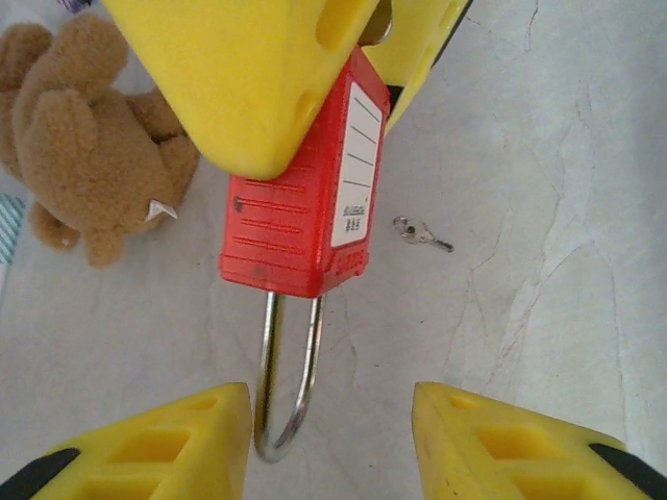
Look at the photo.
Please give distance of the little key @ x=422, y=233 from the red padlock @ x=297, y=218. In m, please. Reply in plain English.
About 0.201 metres, straight-line.

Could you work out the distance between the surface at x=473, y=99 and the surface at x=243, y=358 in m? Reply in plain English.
Around 0.241 metres.

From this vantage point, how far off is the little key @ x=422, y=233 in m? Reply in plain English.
The little key @ x=422, y=233 sits about 0.260 metres away.

